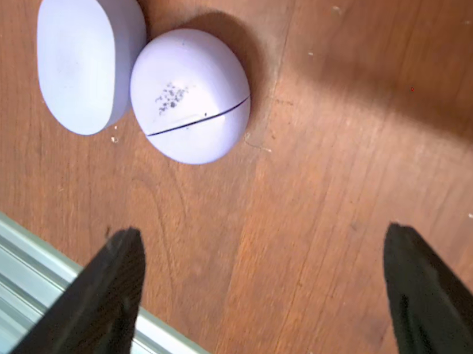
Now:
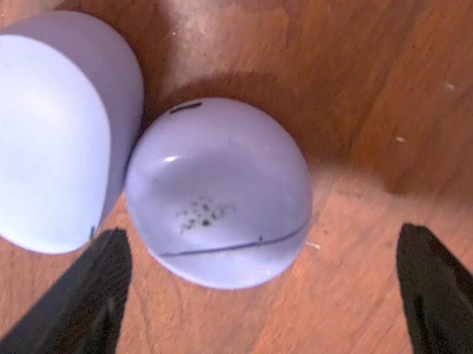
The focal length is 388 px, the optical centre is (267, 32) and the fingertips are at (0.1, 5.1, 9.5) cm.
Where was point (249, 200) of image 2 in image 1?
[199, 88]
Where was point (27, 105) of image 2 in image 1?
[71, 28]
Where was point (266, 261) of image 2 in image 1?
[209, 133]
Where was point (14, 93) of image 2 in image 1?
[64, 20]
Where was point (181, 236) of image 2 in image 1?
[160, 116]
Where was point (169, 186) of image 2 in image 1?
[151, 81]
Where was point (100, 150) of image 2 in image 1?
[110, 56]
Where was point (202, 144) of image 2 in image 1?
[172, 55]
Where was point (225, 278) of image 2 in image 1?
[191, 155]
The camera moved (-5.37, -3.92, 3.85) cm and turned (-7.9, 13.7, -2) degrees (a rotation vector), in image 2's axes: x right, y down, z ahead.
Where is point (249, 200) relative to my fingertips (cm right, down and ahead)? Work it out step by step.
Same point in image 1: (199, 88)
Lens distortion: small
Without the rotation = (199, 88) rotated by (7.9, -13.7, 2) degrees = (97, 32)
Disparity in y = 32 - 200 = -168 px
Pixels from centre = 32 - 32 = 0 px
Depth = (focal length * move down - pixels from centre * move ahead) / disparity = (388 * (-3.92) - 0 * 3.85) / (-168) = (-1520.96 - 0) / (-168) = -1520.96 / (-168) = 9.1 cm
Right of the camera ≈ -0.4 cm
Down from the camera ≈ 3.7 cm
Offset = (right, down, depth) - fingertips = (-0.4, 3.7, 9.1) - (0.1, 5.1, 9.5) = (-0.5, -1.4, -0.4) cm
Between the fingers? maybe
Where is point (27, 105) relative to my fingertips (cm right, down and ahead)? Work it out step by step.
Same point in image 1: (71, 28)
Lens distortion: small
Without the rotation = (71, 28) rotated by (7.9, -13.7, 2) degrees = (-67, -42)
Disparity in y = -42 - 105 = -147 px
Pixels from centre = -42 - 32 = -74 px
Depth = (focal length * move down - pixels from centre * move ahead) / disparity = (388 * (-3.92) - (-74) * 3.85) / (-147) = (-1520.96 - (-284.9)) / (-147) = -1236.06 / (-147) = 8.4 cm
Right of the camera = (x - centre x) * depth / focal length = (27 - 267) * 8.4 / 388 = -5.2 cm
Down from the camera = (y - centre y) * depth / focal length = (105 - 32) * 8.4 / 388 = 1.6 cm
Offset = (right, down, depth) - fingertips = (-5.2, 1.6, 8.4) - (0.1, 5.1, 9.5) = (-5.3, -3.5, -1.1) cm
Between the fingers? no
